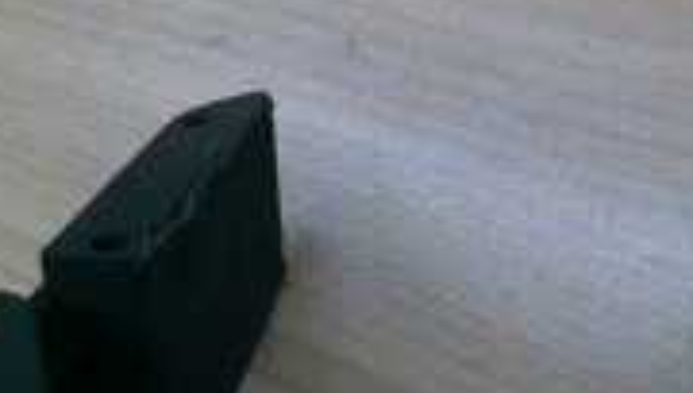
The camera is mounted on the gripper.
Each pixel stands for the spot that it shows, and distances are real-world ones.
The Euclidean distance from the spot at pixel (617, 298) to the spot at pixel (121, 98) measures 2.9 inches.
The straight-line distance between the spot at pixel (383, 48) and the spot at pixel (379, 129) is 0.5 inches.
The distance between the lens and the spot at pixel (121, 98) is 4.8 inches.
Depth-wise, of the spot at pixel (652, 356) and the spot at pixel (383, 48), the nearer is the spot at pixel (652, 356).
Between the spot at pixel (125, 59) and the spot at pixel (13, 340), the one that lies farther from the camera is the spot at pixel (125, 59).
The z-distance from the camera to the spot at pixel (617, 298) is 4.0 inches.
